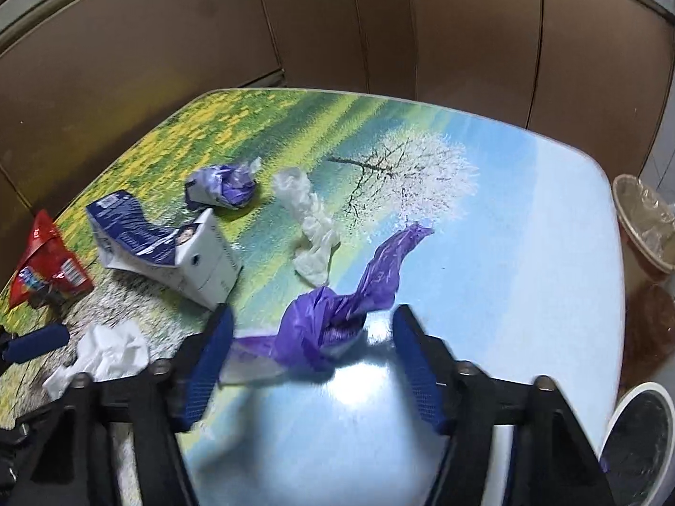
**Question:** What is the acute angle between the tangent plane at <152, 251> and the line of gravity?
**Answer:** 73°

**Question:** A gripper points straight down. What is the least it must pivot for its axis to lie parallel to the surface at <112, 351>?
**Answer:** 53°

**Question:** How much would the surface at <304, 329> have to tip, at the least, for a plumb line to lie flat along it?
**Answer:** 66°

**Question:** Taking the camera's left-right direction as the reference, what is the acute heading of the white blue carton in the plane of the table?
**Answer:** 23°

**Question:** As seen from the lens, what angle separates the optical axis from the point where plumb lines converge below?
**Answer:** 37°

